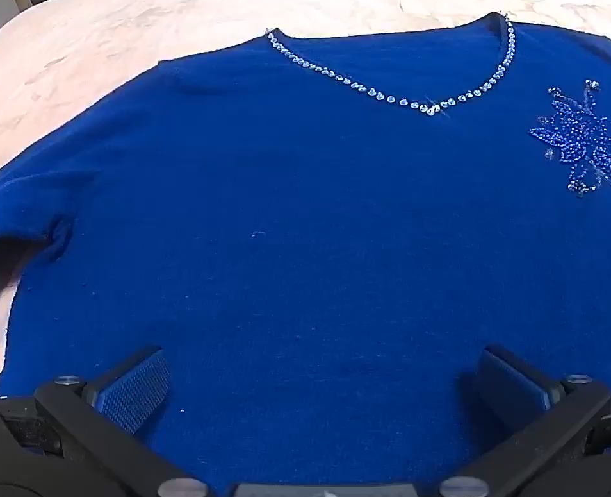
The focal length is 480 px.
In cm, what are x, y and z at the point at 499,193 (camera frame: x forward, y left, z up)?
(22.1, -9.5, 2.7)

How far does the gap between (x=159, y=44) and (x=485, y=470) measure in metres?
0.428

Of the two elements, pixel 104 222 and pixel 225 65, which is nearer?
pixel 104 222

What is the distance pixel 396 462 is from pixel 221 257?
11.8 centimetres

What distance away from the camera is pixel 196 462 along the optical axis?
15.2 cm

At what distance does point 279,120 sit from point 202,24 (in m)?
0.204

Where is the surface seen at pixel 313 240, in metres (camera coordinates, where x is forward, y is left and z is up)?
(0.216, -0.004, 0.004)

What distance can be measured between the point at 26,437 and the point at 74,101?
334 mm

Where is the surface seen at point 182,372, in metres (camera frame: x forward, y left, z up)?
(0.178, 0.048, -0.048)

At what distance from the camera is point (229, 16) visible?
0.417 metres

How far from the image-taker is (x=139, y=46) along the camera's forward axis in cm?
40.3

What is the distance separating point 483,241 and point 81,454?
0.181 metres

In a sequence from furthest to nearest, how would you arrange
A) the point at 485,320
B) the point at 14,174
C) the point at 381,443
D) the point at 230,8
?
1. the point at 230,8
2. the point at 14,174
3. the point at 485,320
4. the point at 381,443

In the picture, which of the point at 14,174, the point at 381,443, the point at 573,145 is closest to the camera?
the point at 381,443

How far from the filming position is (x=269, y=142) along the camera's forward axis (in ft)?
0.884

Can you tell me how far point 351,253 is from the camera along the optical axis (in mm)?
208

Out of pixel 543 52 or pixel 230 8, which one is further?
pixel 230 8

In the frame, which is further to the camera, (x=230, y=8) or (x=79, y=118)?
(x=230, y=8)

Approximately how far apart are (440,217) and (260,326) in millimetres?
96

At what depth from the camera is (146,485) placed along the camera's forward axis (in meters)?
0.063

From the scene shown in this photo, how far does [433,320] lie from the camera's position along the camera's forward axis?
18.0cm

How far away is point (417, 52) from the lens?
324mm

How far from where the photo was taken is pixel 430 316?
0.182m
